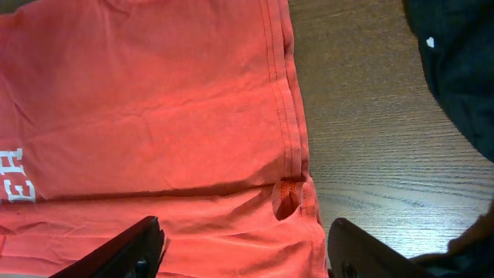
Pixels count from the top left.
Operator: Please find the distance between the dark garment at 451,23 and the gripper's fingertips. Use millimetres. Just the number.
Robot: 211
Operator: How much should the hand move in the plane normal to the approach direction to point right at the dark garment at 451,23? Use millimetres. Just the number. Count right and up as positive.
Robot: (150, 72)
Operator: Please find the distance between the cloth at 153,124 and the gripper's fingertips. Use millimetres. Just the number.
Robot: 206
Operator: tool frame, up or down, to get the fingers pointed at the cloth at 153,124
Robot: down
